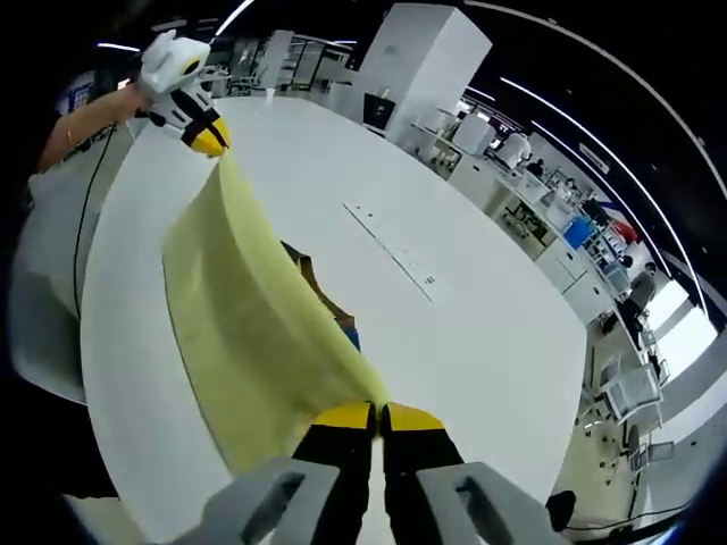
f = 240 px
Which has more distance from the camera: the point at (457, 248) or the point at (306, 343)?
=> The point at (457, 248)
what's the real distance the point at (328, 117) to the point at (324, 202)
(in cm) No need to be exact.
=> Roughly 98 centimetres
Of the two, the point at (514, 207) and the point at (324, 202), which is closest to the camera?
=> The point at (324, 202)
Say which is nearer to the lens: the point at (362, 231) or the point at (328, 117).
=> The point at (362, 231)
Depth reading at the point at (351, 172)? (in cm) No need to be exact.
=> Roughly 63 centimetres
